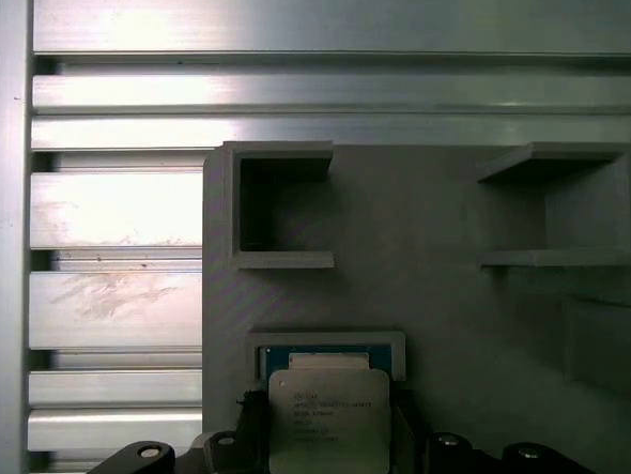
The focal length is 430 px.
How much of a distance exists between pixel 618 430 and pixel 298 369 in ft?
0.427

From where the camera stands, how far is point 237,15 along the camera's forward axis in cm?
17.4

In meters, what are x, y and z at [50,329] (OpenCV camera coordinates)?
(-0.106, 0.037, 0.165)

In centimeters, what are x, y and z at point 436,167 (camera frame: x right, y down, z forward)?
(4.8, -2.7, 16.9)

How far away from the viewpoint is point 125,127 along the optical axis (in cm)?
17.0

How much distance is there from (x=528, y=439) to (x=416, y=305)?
69 mm

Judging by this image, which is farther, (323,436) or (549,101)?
(549,101)

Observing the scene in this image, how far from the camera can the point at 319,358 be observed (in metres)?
0.151

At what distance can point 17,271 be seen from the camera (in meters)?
0.165

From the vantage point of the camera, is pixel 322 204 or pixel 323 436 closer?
pixel 323 436

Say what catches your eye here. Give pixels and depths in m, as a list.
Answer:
- cpu (328, 418): 0.145 m

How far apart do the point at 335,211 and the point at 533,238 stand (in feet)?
0.259

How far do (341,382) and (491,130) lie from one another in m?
0.118

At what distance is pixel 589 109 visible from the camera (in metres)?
0.180

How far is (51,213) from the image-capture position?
0.167 metres

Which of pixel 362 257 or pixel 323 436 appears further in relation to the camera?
pixel 362 257

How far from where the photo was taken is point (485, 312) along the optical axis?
0.167 meters

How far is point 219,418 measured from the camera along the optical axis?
159mm
